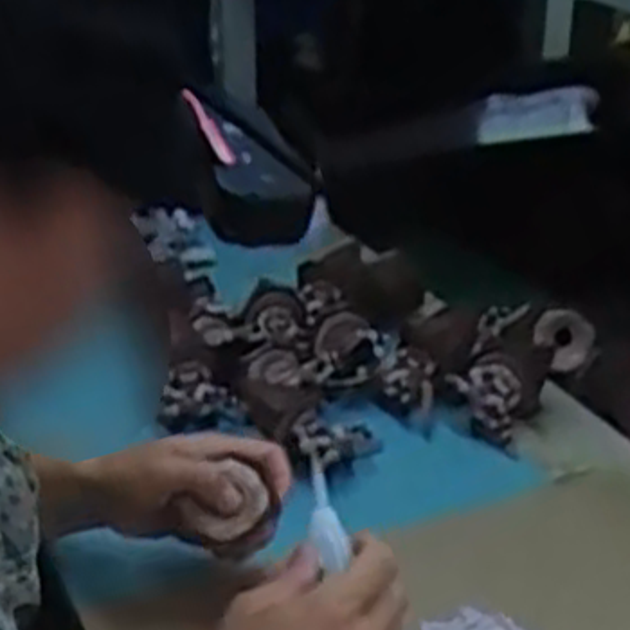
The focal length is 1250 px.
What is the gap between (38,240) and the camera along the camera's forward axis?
0.50 metres

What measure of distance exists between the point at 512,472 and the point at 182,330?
283 millimetres

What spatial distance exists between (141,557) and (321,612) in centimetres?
24.3

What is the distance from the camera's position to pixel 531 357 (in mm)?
986

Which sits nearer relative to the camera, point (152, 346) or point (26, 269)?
point (26, 269)

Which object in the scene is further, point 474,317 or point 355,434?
point 474,317

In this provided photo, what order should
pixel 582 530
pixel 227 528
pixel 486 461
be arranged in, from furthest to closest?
pixel 486 461, pixel 582 530, pixel 227 528

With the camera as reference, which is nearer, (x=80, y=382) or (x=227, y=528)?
(x=227, y=528)

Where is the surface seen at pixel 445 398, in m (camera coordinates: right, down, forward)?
(0.100, 0.064, 0.964)

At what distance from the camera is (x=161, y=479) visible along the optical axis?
2.380 feet

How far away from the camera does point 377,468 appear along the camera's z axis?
0.91m

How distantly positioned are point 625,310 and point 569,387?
0.32 meters

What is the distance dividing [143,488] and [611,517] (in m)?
0.33

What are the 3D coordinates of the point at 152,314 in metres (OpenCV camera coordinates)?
(-0.125, -0.001, 0.955)

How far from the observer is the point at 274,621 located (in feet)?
1.83

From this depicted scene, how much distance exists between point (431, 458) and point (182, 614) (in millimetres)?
270

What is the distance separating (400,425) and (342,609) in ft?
1.30

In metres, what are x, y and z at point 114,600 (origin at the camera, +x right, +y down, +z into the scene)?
(-0.127, 0.180, 0.774)

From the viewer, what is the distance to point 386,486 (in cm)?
89.2

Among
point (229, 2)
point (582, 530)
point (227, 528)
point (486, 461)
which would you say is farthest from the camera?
point (229, 2)

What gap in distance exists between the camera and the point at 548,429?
0.95 metres

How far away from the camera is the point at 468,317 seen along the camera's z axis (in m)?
1.01

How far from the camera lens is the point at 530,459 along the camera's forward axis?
92.9 cm
